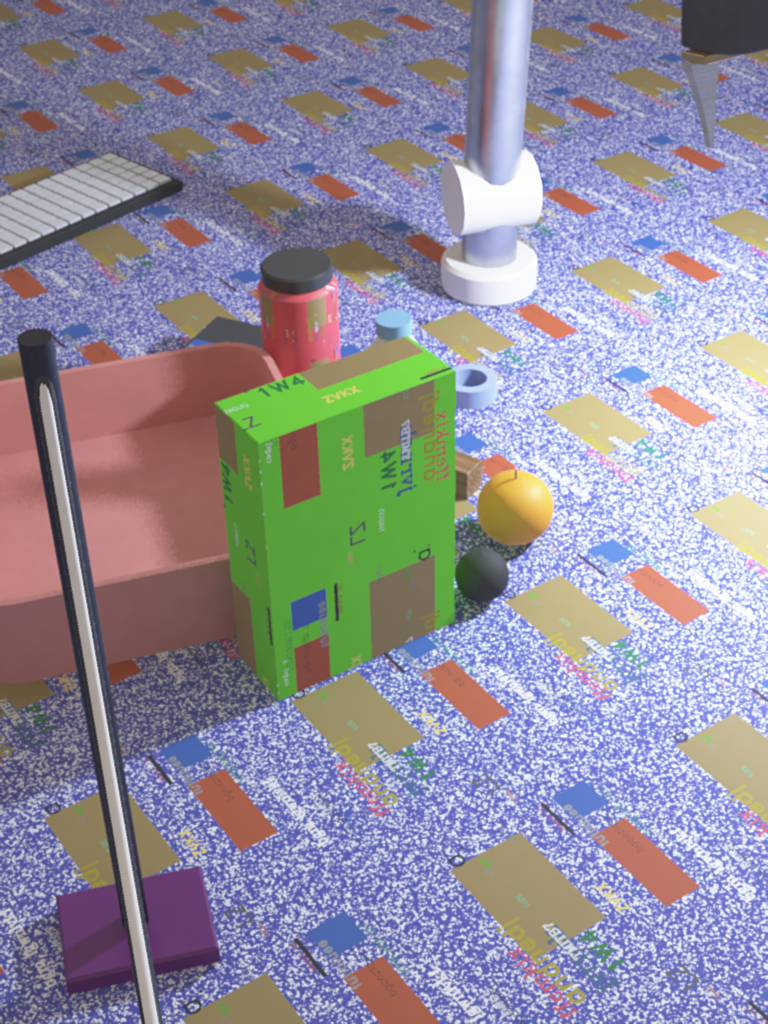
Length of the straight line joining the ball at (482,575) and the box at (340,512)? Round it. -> ~7 in
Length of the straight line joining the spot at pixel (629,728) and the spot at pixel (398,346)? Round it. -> ~13 in
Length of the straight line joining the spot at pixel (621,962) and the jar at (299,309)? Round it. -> ~26 in
